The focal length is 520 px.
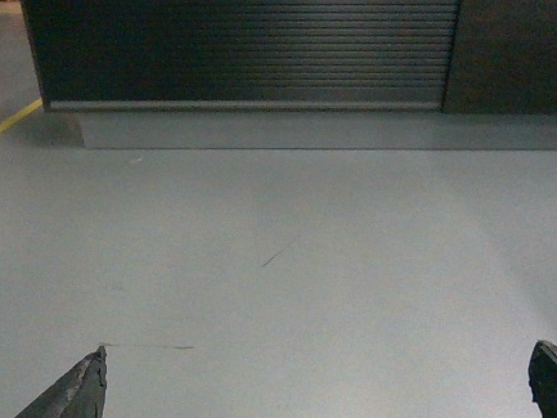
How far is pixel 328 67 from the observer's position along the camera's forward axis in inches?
66.41

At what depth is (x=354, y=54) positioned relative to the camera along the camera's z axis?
1667mm

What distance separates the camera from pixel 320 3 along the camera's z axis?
1.603 m

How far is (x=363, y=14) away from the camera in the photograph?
161.3 cm

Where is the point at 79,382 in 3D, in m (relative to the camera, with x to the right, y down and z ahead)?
(-0.034, 0.030, 0.085)

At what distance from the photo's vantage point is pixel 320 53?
5.480 ft

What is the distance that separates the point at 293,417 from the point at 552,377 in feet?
2.561

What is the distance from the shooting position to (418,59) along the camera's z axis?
1.658m

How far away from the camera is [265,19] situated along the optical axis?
1628 mm

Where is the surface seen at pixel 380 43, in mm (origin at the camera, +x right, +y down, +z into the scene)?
(314, -512, 1647)

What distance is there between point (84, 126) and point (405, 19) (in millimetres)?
1169

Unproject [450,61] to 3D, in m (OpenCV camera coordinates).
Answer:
(0.529, -0.453, 1.636)

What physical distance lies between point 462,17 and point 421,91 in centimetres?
24.2

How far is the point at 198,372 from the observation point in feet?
2.973

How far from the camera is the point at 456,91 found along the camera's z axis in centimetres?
167.0
